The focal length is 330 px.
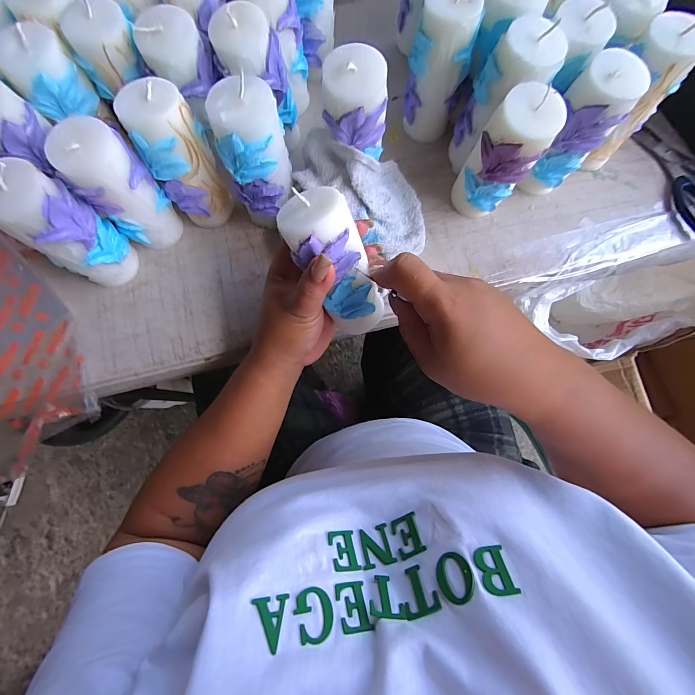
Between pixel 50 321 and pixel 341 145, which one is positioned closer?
pixel 341 145

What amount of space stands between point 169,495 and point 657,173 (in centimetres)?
57.0

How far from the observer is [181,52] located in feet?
0.804

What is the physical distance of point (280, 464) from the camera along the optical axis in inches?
16.02

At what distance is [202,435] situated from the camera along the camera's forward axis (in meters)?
0.274

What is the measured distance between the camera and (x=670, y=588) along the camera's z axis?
5.94 inches

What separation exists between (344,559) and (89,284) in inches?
12.97

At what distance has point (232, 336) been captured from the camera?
31.1cm

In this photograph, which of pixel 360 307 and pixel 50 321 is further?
pixel 50 321

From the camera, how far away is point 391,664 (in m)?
0.144

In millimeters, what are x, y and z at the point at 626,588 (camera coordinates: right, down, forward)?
(134, 116, 157)

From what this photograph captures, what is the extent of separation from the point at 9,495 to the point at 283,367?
123.8 cm

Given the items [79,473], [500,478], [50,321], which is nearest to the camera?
[500,478]

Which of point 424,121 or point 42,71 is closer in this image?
point 42,71

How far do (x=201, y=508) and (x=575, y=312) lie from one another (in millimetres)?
673

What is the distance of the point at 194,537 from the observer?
0.270 meters

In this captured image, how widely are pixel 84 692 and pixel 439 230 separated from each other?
404 millimetres

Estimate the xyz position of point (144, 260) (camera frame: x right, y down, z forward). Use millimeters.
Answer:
(-200, -86, 322)

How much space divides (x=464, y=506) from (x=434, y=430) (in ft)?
0.640

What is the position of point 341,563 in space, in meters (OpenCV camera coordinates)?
(-0.003, 0.123, 0.187)

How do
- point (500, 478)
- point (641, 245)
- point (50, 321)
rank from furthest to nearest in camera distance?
point (641, 245) → point (50, 321) → point (500, 478)

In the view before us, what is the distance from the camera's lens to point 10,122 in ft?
0.765

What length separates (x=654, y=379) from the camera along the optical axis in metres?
0.645
